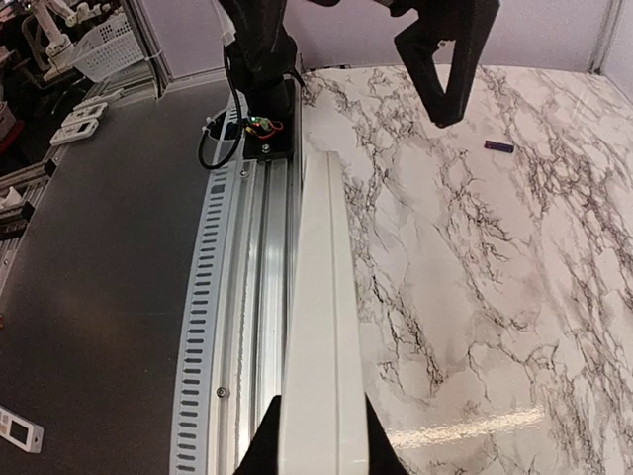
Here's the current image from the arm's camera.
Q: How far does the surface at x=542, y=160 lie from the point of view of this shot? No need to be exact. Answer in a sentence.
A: The distance between the lens and the surface at x=542, y=160 is 39 cm.
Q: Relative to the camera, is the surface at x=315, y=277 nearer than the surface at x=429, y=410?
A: yep
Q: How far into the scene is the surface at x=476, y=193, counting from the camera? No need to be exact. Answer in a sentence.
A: From the lens, the surface at x=476, y=193 is about 38 cm away.
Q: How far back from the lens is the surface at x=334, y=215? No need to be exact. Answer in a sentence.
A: From the viewpoint of this photo, the surface at x=334, y=215 is 10 cm away.
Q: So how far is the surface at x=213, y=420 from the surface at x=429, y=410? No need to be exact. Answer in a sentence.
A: The segment joining the surface at x=213, y=420 and the surface at x=429, y=410 has a length of 19 cm.
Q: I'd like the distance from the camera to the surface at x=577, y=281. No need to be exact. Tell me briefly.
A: The surface at x=577, y=281 is at a depth of 29 cm.
